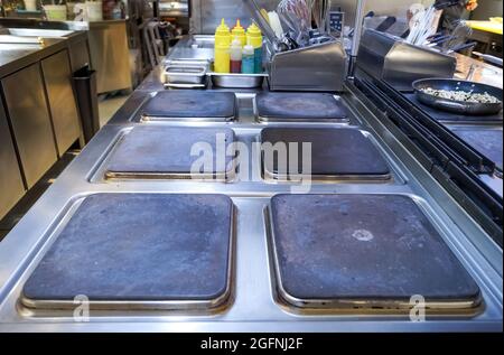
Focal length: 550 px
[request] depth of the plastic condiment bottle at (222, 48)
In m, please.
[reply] about 1.789 meters
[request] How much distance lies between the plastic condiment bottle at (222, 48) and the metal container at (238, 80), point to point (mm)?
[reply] about 112 millimeters
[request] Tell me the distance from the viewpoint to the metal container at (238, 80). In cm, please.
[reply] about 180.3 centimeters
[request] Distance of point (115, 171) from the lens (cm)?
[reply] about 123.4 centimeters
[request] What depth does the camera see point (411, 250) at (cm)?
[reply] about 105.2 centimeters
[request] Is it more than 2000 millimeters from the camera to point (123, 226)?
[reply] no
